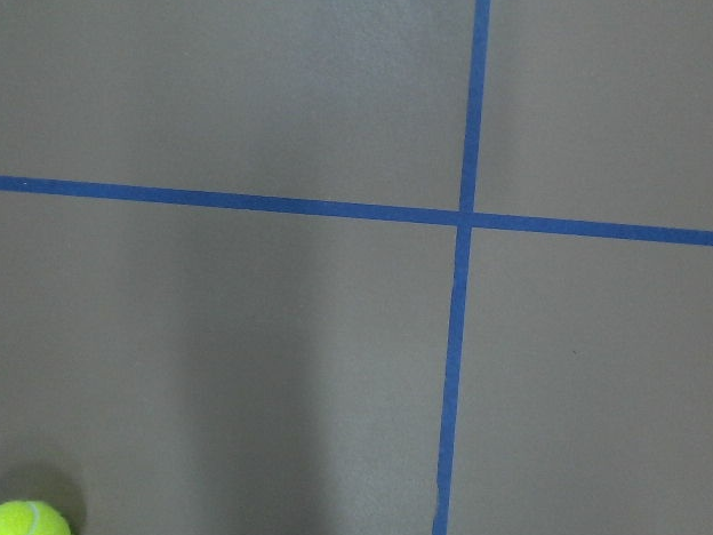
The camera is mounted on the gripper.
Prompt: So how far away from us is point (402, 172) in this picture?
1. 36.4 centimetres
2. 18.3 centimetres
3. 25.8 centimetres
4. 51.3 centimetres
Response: 1. 36.4 centimetres

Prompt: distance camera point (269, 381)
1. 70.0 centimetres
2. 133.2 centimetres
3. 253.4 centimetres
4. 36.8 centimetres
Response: 4. 36.8 centimetres

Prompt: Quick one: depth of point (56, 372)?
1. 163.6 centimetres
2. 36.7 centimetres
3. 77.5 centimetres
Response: 2. 36.7 centimetres

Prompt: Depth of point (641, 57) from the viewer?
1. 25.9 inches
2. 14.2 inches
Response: 2. 14.2 inches

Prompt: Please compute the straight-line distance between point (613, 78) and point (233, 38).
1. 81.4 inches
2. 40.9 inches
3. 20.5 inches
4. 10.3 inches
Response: 4. 10.3 inches

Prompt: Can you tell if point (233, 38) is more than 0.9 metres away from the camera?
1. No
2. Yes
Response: 1. No

